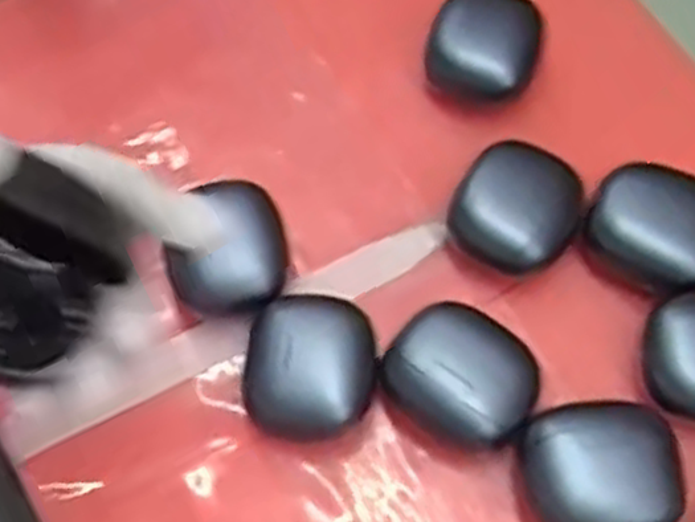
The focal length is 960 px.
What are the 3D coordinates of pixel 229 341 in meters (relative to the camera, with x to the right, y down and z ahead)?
(-0.049, 0.033, 0.393)

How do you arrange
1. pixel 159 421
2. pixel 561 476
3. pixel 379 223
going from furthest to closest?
pixel 379 223 > pixel 159 421 > pixel 561 476

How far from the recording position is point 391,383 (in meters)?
0.359

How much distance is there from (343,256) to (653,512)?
0.158 metres

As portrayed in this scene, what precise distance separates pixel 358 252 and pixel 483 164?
6.4 cm

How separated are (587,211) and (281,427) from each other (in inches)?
6.05

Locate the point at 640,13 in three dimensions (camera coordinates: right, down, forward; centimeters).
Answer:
(15.0, -12.7, 49.6)

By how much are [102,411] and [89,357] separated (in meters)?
0.118

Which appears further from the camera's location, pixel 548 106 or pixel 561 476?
pixel 548 106

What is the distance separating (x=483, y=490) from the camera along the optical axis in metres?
0.364

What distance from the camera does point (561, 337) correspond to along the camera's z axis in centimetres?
39.4

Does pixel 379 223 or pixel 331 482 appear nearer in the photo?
pixel 331 482

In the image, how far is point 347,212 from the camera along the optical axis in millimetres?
423

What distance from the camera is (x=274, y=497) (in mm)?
362

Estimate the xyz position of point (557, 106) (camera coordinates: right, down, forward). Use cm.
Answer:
(9.5, -7.0, 43.6)

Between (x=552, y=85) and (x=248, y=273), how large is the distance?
0.544ft

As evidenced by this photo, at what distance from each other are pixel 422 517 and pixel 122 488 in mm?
116

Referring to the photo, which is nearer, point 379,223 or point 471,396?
point 471,396

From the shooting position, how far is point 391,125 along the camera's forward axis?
0.448 m

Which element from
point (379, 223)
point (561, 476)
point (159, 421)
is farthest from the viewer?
point (379, 223)

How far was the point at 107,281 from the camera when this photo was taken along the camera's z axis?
0.270 m

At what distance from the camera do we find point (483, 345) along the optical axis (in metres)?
0.363

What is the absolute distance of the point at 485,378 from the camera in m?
0.357
